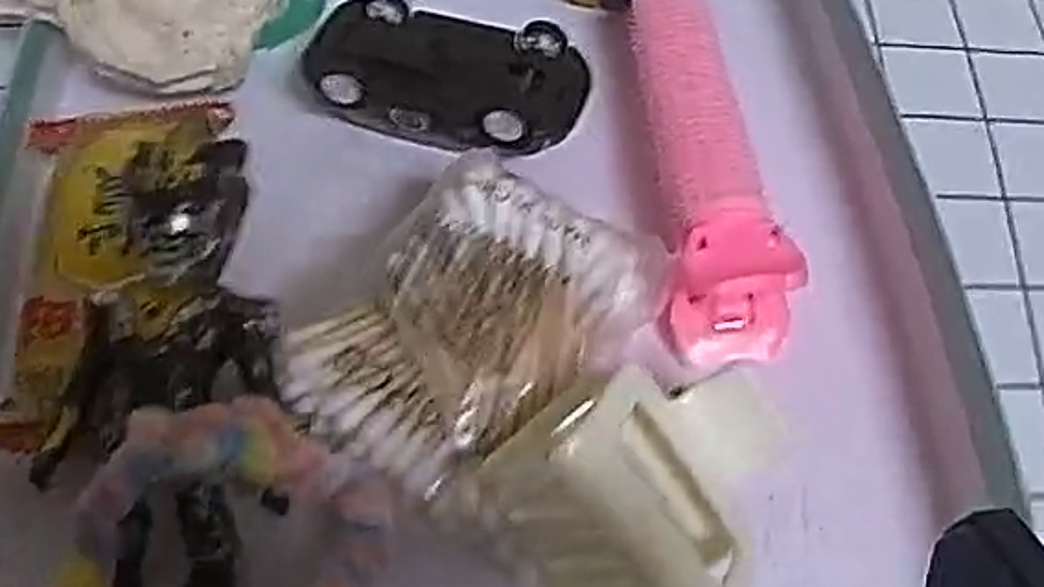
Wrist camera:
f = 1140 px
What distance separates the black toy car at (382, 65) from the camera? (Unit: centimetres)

29.2 centimetres

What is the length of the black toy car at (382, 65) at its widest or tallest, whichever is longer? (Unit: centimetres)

7.5 centimetres

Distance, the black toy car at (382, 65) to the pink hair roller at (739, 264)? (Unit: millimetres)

107 millimetres

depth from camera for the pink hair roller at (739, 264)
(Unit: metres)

0.240 metres

